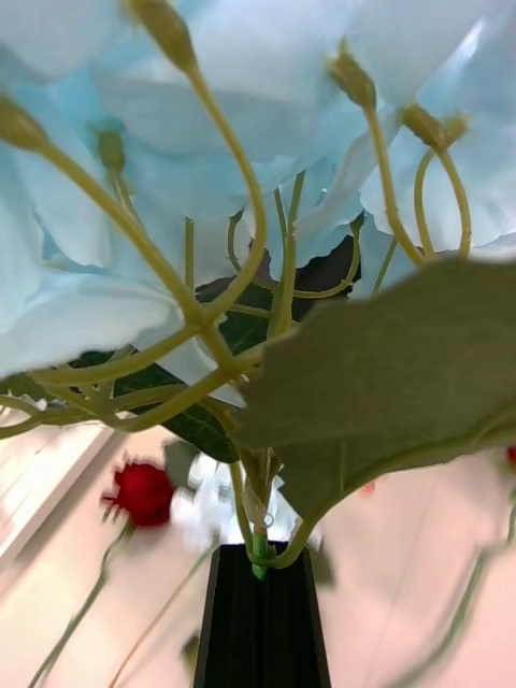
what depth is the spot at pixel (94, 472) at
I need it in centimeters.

Around 61.3 cm.

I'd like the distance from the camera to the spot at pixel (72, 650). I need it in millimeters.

I'd say 460 mm.

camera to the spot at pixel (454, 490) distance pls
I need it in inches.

Approximately 16.8 in.

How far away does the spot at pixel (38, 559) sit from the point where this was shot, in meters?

Somewhere near 0.552 m.

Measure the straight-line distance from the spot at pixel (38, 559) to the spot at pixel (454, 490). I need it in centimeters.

Best guess: 52.2 cm.

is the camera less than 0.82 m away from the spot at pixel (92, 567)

yes

